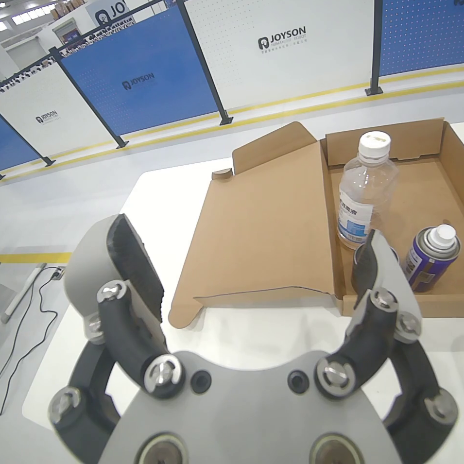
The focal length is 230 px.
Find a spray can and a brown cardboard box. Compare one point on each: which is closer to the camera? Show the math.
Spray can: at (436, 247), depth ≈ 23.2 cm
Brown cardboard box: at (266, 242), depth ≈ 37.0 cm
Compare the depths: 23.2 < 37.0
Closer to the camera: spray can
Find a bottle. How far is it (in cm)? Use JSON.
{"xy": [369, 178], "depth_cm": 25.3}
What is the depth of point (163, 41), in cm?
200.8
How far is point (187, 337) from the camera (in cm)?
35.6
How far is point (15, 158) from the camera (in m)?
3.399
